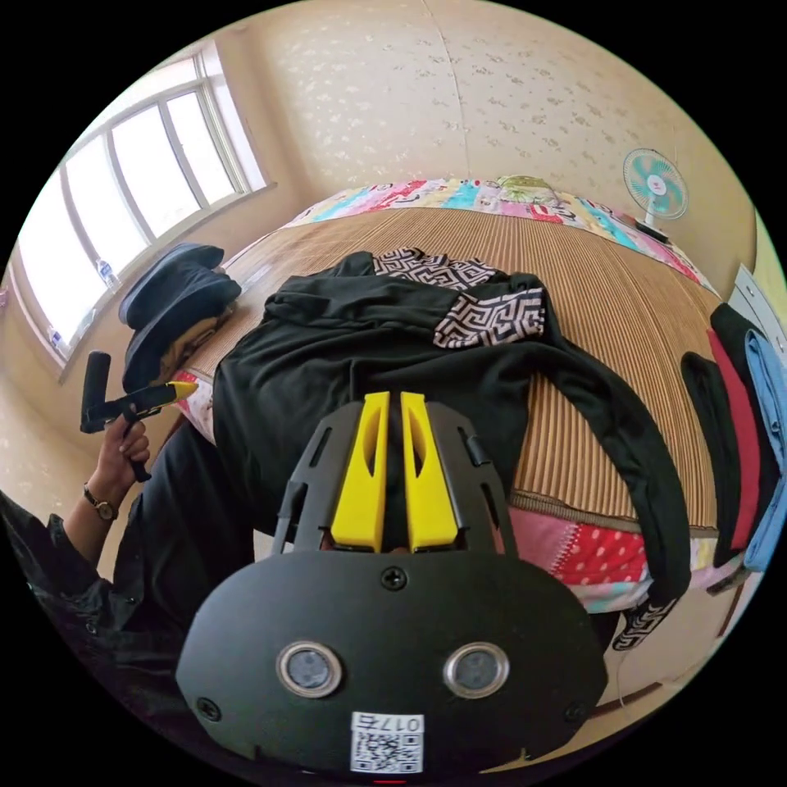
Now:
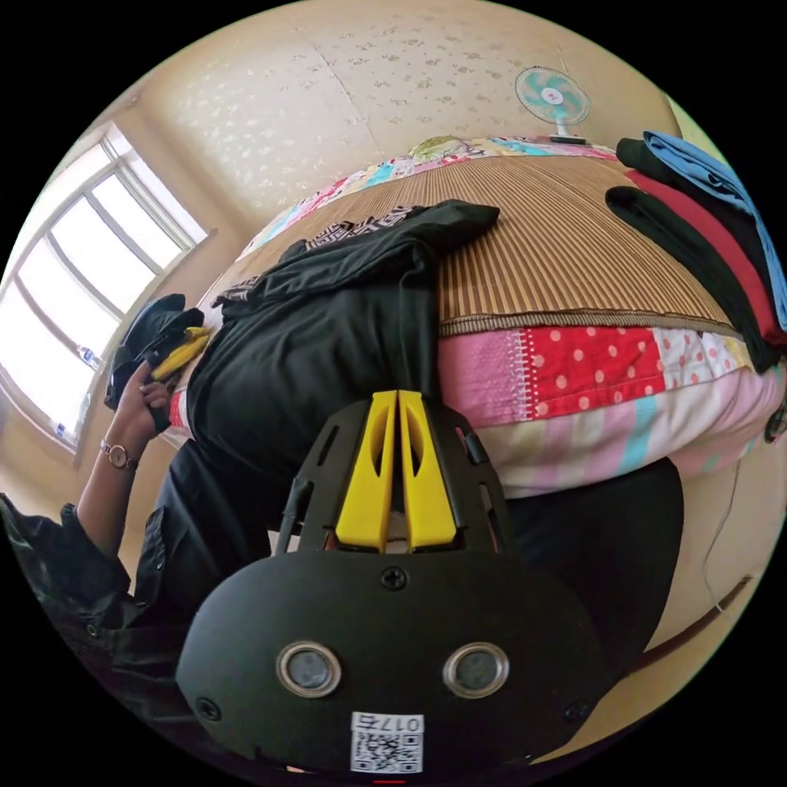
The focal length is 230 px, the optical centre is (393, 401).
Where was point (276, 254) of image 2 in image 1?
[336, 251]
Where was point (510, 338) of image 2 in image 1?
[567, 528]
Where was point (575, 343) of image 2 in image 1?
[603, 541]
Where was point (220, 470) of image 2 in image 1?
[222, 475]
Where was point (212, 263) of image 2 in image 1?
[260, 216]
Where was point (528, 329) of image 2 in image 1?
[581, 522]
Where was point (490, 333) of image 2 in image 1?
[555, 518]
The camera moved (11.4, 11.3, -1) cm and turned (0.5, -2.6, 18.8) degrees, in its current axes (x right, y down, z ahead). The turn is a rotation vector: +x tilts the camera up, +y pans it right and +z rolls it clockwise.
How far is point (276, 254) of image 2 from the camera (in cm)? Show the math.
Match in image 1: (336, 251)
Lens distortion: too large to triangulate
Estimated depth ≈ 64.4 cm
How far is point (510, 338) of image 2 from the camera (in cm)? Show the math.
Match in image 1: (567, 528)
Lens distortion: too large to triangulate
Estimated depth ≈ 16.9 cm
